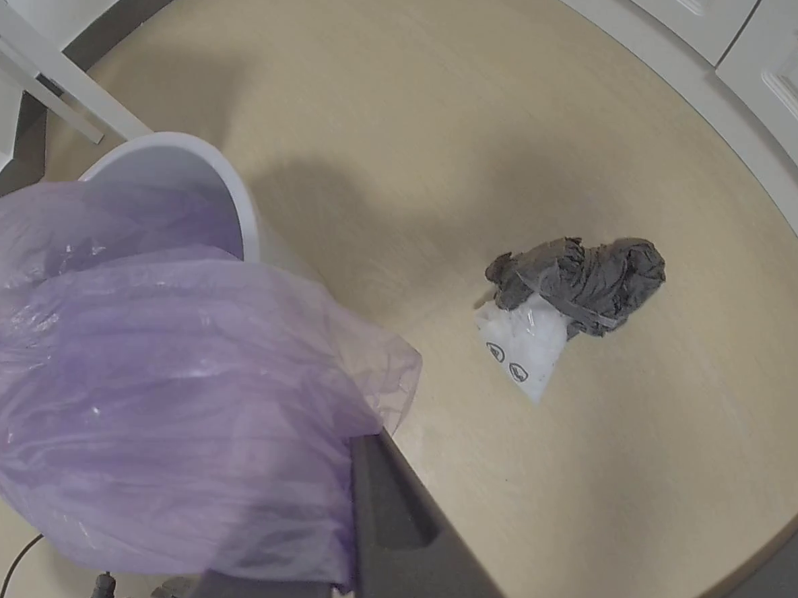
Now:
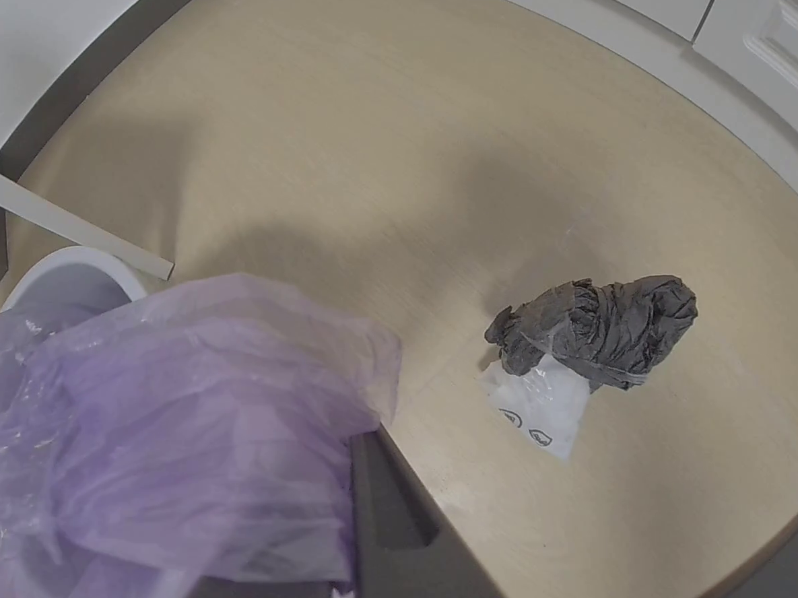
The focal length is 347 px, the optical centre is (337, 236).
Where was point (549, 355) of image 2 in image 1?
[536, 293]
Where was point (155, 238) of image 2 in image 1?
hidden
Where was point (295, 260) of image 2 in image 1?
[328, 193]
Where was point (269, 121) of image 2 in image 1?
[321, 70]
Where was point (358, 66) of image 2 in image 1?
[410, 34]
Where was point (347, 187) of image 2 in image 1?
[385, 138]
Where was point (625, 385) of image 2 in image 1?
[596, 329]
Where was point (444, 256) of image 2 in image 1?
[460, 209]
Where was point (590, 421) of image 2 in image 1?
[563, 370]
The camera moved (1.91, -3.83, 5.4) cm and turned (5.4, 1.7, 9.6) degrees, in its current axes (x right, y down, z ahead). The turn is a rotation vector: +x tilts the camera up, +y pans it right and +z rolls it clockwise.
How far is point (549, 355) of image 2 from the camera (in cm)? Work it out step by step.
In image 1: (536, 293)
Lens distortion: too large to triangulate
Depth by eye ≈ 21.4 cm
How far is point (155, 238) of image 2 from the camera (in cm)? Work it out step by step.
In image 1: hidden, so can't triangulate
Depth by eye ≈ 49.5 cm
